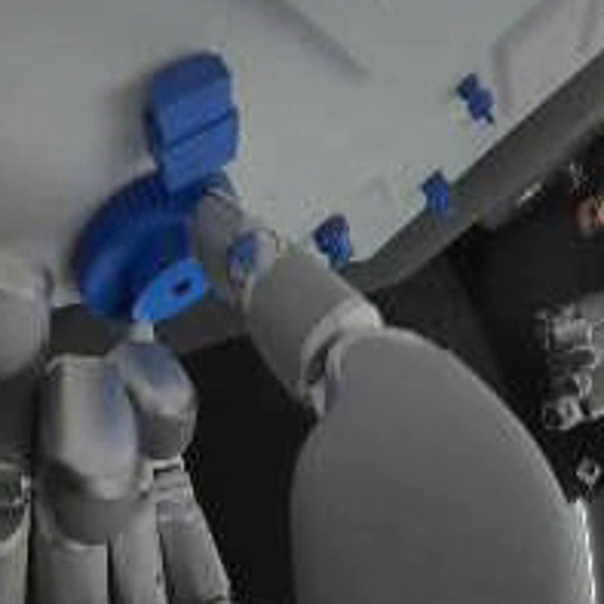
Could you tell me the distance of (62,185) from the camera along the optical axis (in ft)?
0.311

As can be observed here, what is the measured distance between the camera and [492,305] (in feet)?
9.092

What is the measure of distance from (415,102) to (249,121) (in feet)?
0.310

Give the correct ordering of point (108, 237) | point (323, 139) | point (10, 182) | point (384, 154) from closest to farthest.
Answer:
point (10, 182) < point (108, 237) < point (323, 139) < point (384, 154)

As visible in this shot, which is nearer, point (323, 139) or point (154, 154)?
point (154, 154)

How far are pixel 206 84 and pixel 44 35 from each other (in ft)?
0.118

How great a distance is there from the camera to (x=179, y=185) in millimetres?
104

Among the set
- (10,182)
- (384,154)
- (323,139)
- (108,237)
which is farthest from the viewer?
(384,154)

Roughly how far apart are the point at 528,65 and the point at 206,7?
19.6 cm

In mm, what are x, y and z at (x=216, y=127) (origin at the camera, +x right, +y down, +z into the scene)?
(-20, -34, 96)

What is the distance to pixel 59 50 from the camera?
0.066 metres

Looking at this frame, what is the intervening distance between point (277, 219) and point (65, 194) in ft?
0.377

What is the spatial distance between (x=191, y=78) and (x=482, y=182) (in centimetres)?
44.5

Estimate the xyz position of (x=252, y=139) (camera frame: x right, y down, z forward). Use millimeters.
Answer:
(-16, -44, 135)

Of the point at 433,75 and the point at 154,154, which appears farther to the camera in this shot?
the point at 433,75

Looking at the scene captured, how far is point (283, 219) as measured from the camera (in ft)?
0.677

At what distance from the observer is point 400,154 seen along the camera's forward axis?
0.226 metres

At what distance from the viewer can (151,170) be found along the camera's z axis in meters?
0.115

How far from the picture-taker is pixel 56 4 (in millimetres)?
59

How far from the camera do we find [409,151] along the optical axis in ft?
0.762

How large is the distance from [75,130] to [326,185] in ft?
0.447

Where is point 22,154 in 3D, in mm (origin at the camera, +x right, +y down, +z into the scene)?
(-62, -29, 79)

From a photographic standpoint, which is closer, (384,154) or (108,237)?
(108,237)
